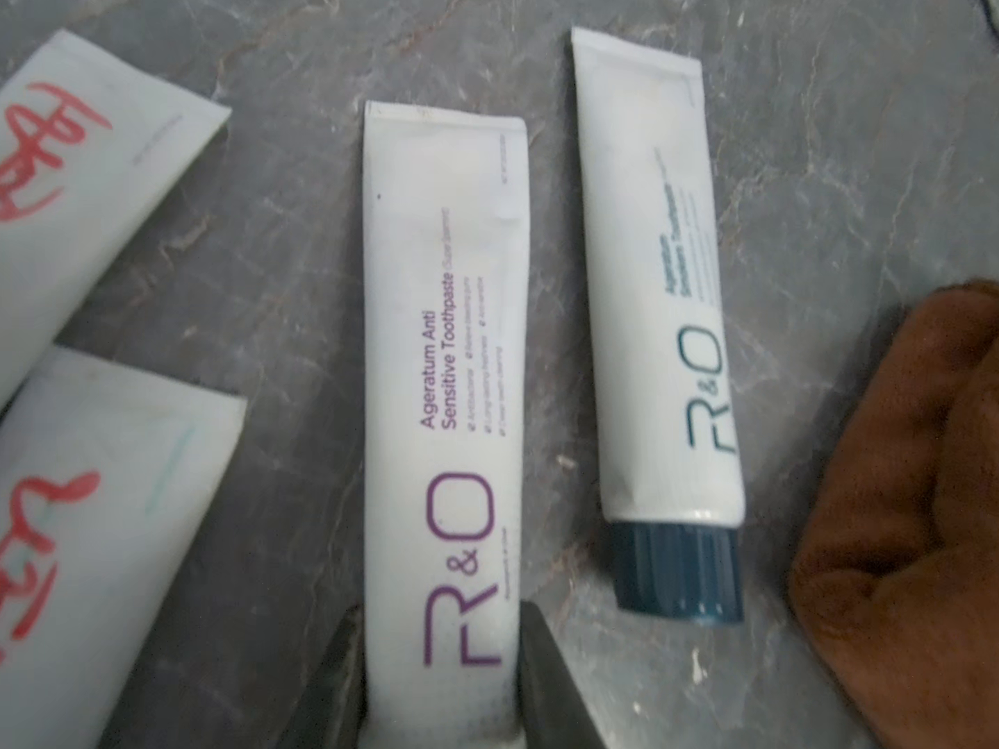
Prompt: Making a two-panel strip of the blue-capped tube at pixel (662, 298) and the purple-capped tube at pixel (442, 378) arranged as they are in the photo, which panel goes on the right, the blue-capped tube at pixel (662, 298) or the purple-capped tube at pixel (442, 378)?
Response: the blue-capped tube

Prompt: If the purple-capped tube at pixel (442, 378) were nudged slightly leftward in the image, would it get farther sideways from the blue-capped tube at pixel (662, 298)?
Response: yes

